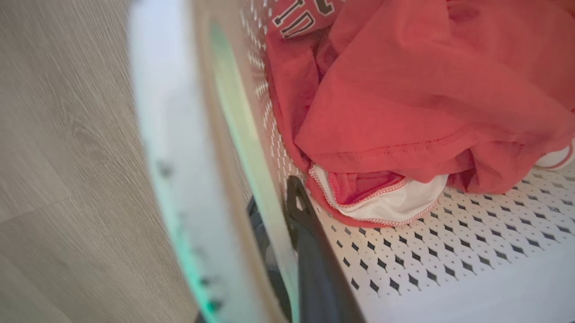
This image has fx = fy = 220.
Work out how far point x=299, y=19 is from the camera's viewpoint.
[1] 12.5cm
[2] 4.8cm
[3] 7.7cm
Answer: [1]
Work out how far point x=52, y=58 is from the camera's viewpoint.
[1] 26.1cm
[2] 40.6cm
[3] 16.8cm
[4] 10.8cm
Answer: [1]
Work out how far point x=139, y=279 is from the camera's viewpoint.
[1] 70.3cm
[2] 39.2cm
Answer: [2]
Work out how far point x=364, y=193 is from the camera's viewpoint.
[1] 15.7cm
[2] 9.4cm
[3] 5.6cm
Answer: [1]
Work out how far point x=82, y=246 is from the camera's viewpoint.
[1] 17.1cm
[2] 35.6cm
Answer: [2]
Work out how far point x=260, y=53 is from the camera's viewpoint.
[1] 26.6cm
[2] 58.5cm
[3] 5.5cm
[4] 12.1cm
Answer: [4]
